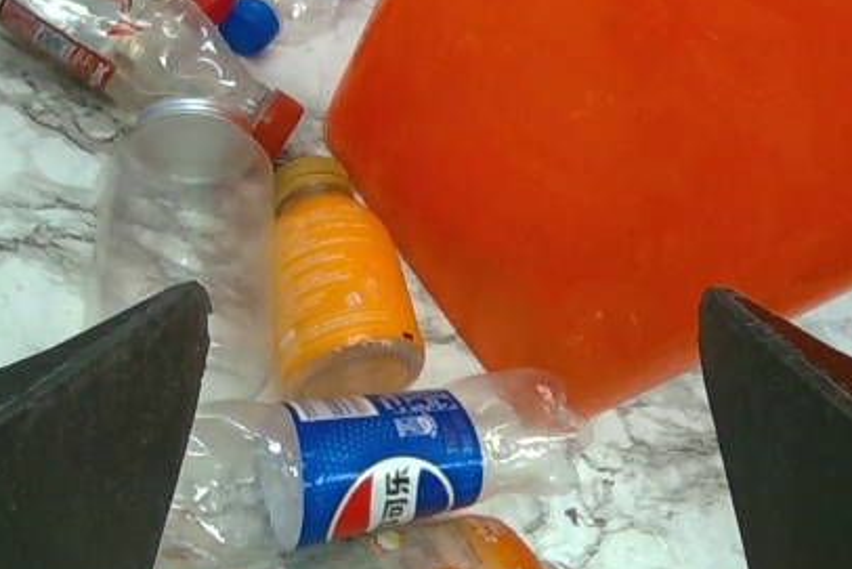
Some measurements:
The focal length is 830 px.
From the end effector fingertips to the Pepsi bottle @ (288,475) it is 19 cm.
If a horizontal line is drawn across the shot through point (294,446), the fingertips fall above it.
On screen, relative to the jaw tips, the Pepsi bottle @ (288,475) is lower.
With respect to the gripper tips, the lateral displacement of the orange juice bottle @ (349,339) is 5 cm to the left.
